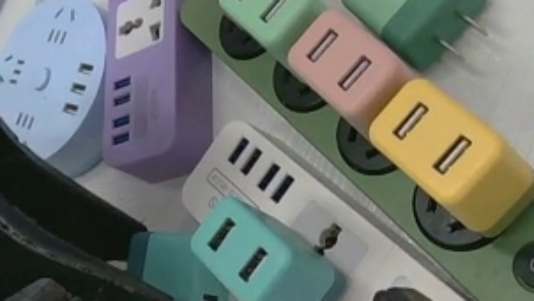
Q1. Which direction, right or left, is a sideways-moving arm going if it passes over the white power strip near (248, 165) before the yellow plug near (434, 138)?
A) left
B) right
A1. B) right

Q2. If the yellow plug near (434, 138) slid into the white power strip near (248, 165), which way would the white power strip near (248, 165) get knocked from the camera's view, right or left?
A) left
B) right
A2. A) left

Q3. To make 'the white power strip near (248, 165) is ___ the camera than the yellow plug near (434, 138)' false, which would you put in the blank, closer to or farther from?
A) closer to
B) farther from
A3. A) closer to

